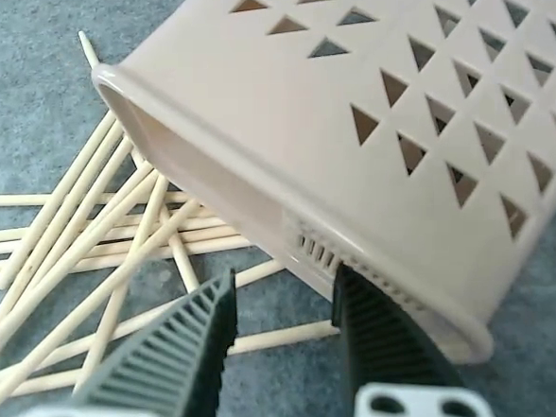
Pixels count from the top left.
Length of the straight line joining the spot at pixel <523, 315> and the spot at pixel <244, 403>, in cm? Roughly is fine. Straight line: 11 cm.
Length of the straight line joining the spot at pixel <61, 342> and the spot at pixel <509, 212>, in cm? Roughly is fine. Straight line: 17 cm.
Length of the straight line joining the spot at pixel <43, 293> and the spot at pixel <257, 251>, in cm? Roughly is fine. Straight line: 10 cm.
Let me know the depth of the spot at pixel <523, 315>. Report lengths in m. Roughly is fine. That's 0.16 m.
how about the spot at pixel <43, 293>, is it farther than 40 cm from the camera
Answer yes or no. no
